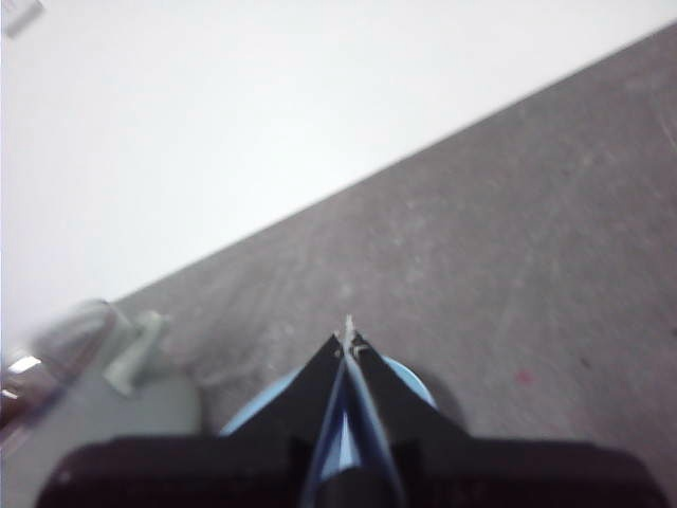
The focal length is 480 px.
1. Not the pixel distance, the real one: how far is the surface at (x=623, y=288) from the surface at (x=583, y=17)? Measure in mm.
Around 492 mm.
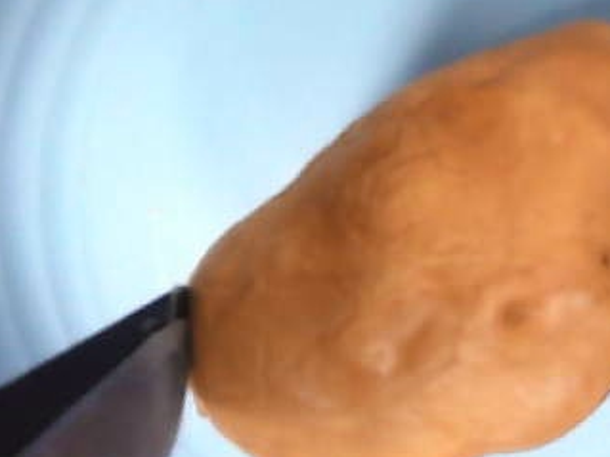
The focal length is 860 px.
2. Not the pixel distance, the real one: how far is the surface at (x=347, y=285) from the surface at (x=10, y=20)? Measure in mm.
Around 93 mm.
